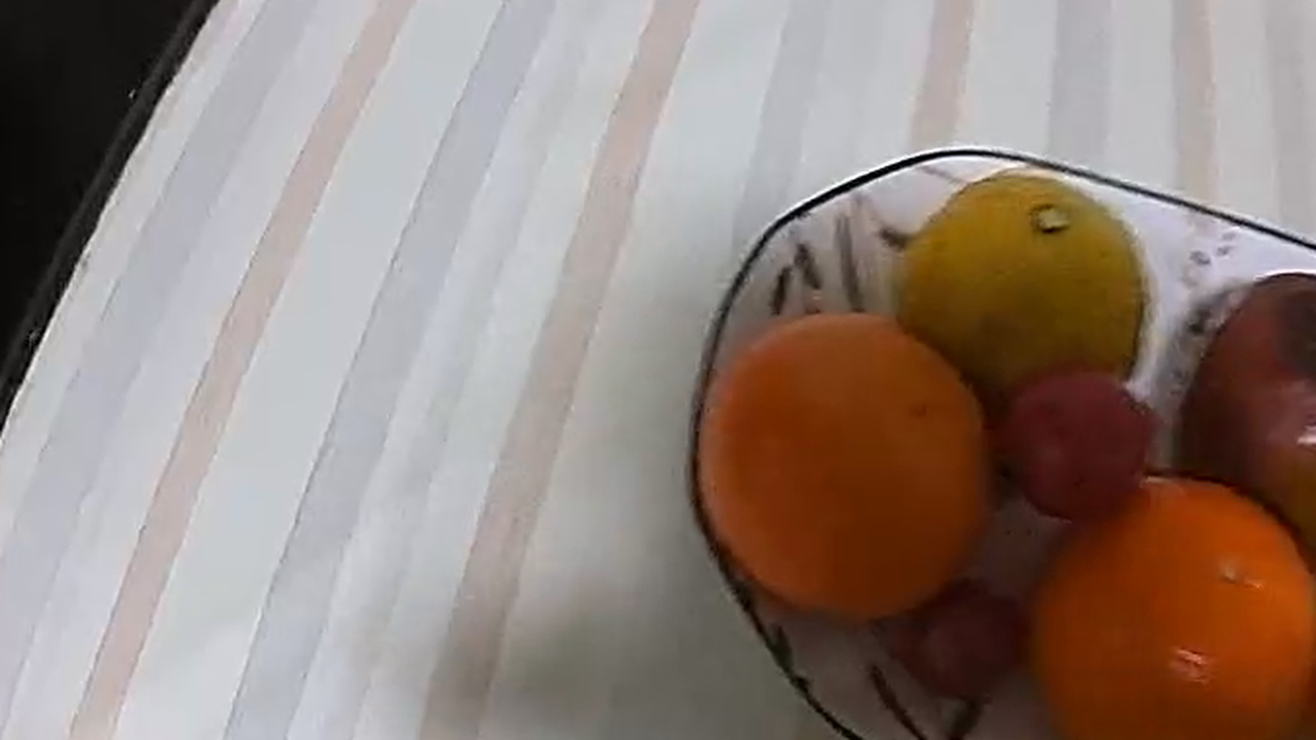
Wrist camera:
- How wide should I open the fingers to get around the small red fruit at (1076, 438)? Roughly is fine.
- 31 mm
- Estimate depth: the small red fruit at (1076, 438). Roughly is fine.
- 228 mm
